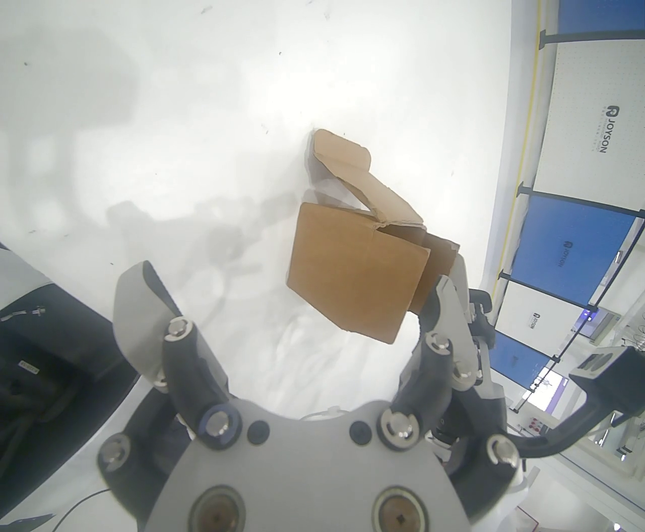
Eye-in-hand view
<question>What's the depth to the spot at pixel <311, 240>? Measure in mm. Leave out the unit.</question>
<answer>201</answer>
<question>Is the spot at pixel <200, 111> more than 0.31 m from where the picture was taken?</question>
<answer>No</answer>
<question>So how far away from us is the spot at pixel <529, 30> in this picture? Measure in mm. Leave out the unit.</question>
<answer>1615</answer>
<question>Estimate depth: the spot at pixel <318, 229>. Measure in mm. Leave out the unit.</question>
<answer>195</answer>
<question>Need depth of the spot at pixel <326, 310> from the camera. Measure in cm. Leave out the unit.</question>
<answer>19.7</answer>
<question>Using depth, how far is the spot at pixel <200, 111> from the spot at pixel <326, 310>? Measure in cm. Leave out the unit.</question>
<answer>16.2</answer>
